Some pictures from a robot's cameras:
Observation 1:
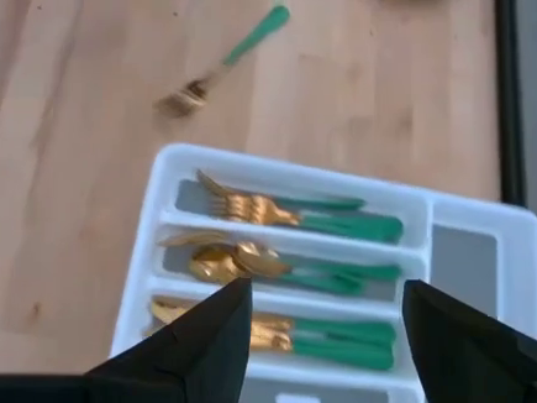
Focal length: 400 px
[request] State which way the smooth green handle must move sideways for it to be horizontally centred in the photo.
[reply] Left
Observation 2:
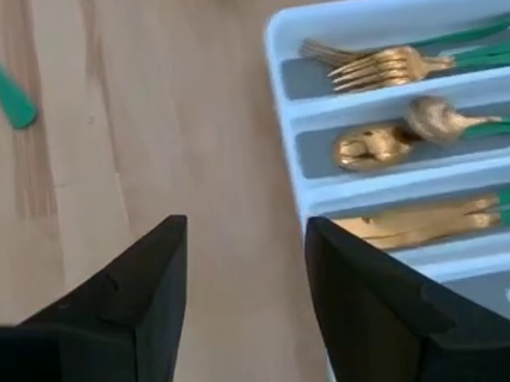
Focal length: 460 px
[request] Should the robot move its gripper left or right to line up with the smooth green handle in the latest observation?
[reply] Left
